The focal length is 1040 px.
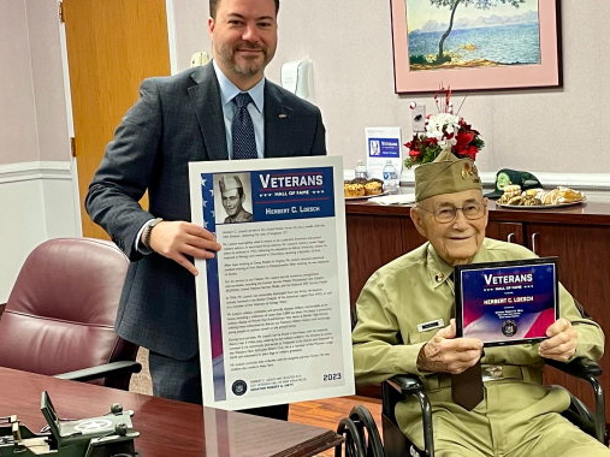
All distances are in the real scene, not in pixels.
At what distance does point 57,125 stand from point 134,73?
86 cm

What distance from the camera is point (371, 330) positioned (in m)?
2.54

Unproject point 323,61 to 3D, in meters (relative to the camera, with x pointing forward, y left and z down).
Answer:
(5.25, -0.09, -0.84)

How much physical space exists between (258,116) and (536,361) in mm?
900

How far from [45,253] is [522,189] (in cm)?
220

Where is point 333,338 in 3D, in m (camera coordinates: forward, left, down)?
(2.16, -0.06, 0.23)

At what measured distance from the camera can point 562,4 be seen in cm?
437

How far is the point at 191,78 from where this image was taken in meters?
2.32

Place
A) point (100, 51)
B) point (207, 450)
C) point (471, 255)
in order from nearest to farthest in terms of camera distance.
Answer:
1. point (207, 450)
2. point (471, 255)
3. point (100, 51)

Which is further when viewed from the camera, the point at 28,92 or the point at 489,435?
the point at 28,92

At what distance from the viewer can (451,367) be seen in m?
2.35

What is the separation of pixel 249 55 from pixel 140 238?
17.5 inches

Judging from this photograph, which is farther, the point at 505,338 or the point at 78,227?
the point at 78,227

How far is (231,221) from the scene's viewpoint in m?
2.07

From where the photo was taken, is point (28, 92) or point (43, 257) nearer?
point (43, 257)

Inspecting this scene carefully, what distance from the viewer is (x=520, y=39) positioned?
4.49m

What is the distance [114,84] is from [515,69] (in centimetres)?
273

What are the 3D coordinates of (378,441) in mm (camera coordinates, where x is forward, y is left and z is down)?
(2208, -155, 452)

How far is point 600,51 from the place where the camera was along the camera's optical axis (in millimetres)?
4280

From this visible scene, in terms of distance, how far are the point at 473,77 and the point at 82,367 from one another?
2555mm

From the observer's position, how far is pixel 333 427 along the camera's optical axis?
431 centimetres

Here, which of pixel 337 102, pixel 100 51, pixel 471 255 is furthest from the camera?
pixel 100 51

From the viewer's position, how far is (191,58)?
19.1ft
